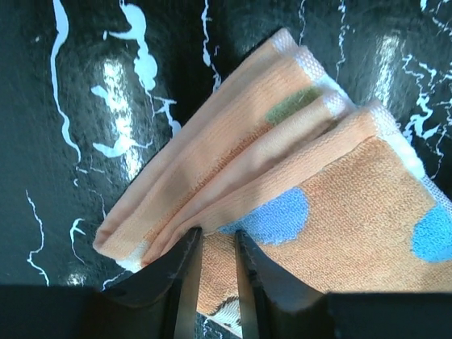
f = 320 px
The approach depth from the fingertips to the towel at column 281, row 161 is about 1 cm.
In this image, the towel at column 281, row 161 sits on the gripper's right.
